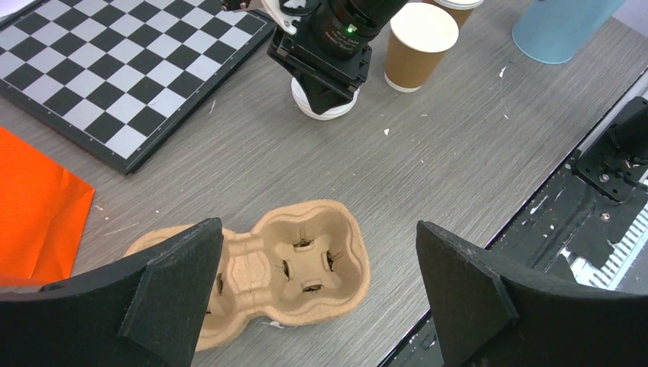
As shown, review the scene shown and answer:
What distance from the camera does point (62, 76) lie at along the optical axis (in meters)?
0.431

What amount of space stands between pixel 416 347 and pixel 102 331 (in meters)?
0.339

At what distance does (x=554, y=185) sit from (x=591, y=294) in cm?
45.8

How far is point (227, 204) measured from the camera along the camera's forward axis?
0.395 m

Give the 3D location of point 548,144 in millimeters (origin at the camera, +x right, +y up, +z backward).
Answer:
(321, 59, -467)

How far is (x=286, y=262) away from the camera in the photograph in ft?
1.085

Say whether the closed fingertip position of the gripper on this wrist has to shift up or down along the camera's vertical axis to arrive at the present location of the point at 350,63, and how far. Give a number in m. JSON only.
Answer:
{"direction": "up", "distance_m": 0.141}

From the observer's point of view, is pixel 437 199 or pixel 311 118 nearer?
pixel 437 199

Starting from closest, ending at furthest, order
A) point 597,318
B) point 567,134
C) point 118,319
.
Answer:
point 597,318 < point 118,319 < point 567,134

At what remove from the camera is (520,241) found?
40.1cm

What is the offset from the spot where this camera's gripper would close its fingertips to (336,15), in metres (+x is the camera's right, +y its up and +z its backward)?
(0.014, 0.165, -0.135)

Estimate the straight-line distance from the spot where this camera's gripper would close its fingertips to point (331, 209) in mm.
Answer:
166

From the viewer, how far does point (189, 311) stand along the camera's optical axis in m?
0.113

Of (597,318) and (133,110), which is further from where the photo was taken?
(133,110)

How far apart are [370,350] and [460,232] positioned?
17.6cm

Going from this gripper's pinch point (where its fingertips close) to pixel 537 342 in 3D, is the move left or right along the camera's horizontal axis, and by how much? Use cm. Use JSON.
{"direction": "right", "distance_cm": 4.5}

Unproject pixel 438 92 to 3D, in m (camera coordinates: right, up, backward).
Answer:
(0.171, 0.138, -0.492)

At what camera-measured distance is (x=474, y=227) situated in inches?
15.97

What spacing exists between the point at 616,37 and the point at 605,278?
45.2cm

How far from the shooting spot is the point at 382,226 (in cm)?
39.7

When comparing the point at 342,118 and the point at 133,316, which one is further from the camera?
the point at 342,118

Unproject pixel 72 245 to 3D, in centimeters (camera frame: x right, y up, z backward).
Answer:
(-26.9, -6.4, -35.0)

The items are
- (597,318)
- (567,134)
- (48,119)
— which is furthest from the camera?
(567,134)

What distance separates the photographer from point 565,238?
0.404 meters

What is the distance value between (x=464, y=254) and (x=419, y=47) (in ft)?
1.191

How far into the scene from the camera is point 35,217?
0.300 metres

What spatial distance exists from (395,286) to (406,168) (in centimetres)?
15.2
